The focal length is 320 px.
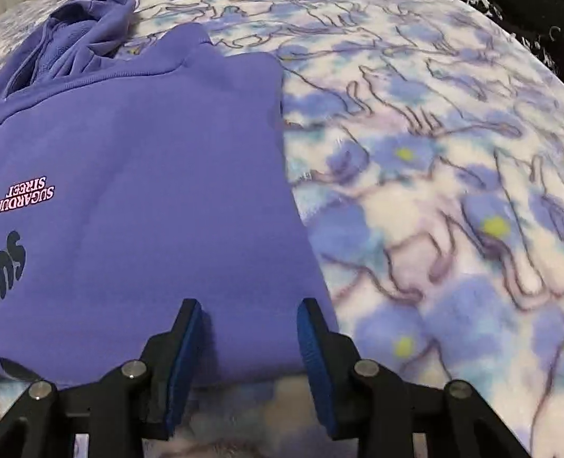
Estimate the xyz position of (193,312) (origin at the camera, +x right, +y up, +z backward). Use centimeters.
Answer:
(-3.0, -2.9, -10.6)

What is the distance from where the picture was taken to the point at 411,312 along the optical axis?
0.138m

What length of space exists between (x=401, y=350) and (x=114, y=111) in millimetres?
226

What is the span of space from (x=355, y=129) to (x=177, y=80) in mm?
136

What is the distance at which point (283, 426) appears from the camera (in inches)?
4.39

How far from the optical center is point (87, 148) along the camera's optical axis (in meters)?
0.171

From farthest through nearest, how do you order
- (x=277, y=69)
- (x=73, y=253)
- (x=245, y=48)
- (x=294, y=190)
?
1. (x=245, y=48)
2. (x=277, y=69)
3. (x=294, y=190)
4. (x=73, y=253)

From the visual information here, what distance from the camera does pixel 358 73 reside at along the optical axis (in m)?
0.252

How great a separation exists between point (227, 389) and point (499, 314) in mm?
126

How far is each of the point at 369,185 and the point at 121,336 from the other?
0.151 m

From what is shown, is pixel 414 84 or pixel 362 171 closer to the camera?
pixel 362 171

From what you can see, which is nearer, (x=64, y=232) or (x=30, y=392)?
(x=30, y=392)

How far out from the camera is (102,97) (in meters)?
0.202

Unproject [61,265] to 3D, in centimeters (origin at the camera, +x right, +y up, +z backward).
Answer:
(-10.8, -1.9, -13.1)

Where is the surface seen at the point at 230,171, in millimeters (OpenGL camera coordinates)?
(-27, 30, -167)

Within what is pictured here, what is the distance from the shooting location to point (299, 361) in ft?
0.395

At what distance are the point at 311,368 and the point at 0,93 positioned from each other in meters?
0.467

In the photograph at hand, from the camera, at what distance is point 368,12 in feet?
1.100

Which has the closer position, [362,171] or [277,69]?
[362,171]

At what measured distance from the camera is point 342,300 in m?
0.146

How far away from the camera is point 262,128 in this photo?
0.611 ft

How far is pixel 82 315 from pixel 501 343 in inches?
7.37

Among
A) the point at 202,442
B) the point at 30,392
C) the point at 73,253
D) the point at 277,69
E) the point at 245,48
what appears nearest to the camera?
the point at 30,392
